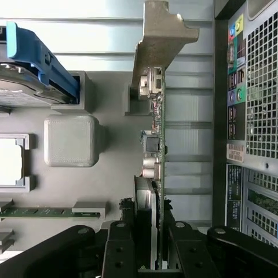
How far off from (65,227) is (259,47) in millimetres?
270

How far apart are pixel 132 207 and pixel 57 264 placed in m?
0.058

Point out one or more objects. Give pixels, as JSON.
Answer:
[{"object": "gpu", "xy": [159, 132]}]

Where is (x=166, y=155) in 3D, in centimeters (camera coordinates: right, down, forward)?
(3.3, 1.9, 27.2)

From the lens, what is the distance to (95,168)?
0.864ft

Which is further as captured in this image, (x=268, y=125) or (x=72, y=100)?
(x=72, y=100)

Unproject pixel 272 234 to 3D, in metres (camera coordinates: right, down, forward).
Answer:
(0.121, 0.087, 0.207)

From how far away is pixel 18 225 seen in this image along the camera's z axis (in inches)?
10.22

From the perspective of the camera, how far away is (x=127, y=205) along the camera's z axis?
5.51 inches

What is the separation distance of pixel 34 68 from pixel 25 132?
6.00 inches

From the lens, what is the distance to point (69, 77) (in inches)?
7.75

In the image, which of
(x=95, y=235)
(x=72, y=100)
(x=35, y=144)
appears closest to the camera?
(x=95, y=235)

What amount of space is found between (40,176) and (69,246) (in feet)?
0.629

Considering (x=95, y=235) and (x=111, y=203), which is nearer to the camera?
(x=95, y=235)

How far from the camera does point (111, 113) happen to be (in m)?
0.263

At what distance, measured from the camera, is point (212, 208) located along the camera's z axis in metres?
0.261

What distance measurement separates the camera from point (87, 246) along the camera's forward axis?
9.6cm

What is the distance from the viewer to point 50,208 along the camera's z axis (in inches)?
10.16
